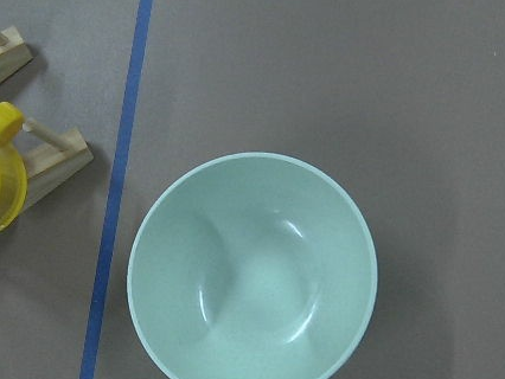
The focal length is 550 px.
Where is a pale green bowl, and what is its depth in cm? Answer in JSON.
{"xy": [251, 278], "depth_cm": 34.2}
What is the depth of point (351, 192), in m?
0.343
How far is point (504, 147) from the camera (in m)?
0.326
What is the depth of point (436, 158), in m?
0.334
